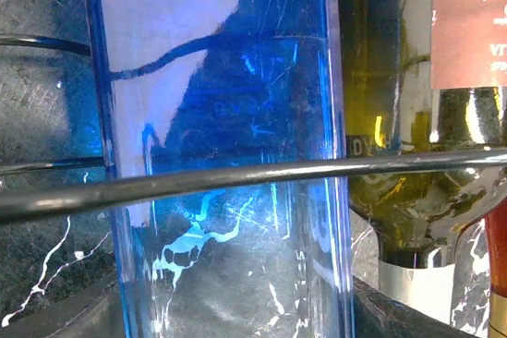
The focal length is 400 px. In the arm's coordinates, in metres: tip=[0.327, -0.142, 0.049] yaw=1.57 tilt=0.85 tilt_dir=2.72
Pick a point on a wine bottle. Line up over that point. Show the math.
Wine bottle: pixel (441, 88)
Going straight down, the gripper lands at: (233, 272)
Gap right in the picture ≈ 0.049 m
Gap up in the picture ≈ 0.063 m
Picture right, in the arm's axes = (cos(yaw), sin(yaw)) = (cos(1.57), sin(1.57)) = (0.001, 1.000)
Picture up, in the arm's axes = (-sin(yaw), cos(yaw)) = (-1.000, 0.001)
Move = gap right × picture right + gap up × picture up = 0.049 × (0.001, 1.000) + 0.063 × (-1.000, 0.001) = (-0.063, 0.049) m
Target = tip + move = (0.327, -0.142) + (-0.063, 0.049) = (0.264, -0.093) m
Distance to move = √((-0.063)² + 0.049²) = 0.080 m
Already lined up (within 0.02 m)? 0.080 ≥ 0.02, so no
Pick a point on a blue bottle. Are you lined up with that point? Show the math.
Blue bottle: pixel (219, 68)
Going straight down, the gripper lands at: (233, 272)
Gap right in the picture ≈ -0.021 m
Gap up in the picture ≈ 0.062 m
Picture right, in the arm's axes = (cos(yaw), sin(yaw)) = (cos(1.57), sin(1.57)) = (0.001, 1.000)
Picture up, in the arm's axes = (-sin(yaw), cos(yaw)) = (-1.000, 0.001)
Move = gap right × picture right + gap up × picture up = -0.021 × (0.001, 1.000) + 0.062 × (-1.000, 0.001) = (-0.062, -0.021) m
Target = tip + move = (0.327, -0.142) + (-0.062, -0.021) = (0.265, -0.163) m
Distance to move = √((-0.062)² + (-0.021)²) = 0.065 m
Lined up (within 0.02 m)? 0.065 ≥ 0.02, so no
